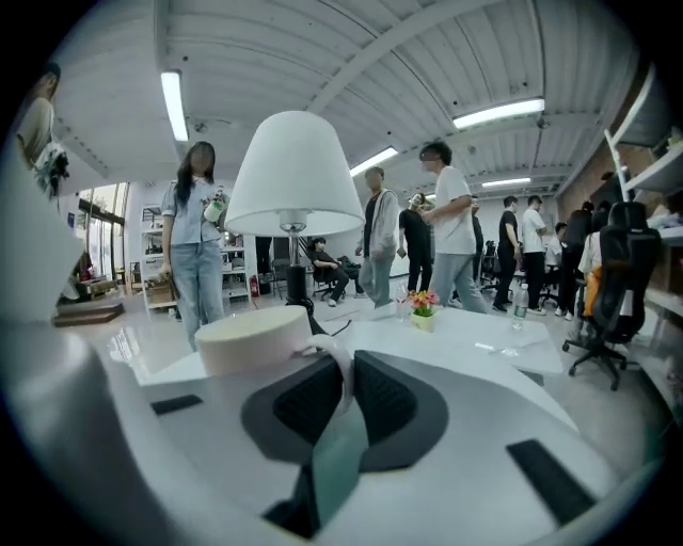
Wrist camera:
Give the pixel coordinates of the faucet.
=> No faucet visible
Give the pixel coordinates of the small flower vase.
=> (425, 307)
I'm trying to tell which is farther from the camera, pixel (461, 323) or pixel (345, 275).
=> Pixel (345, 275)
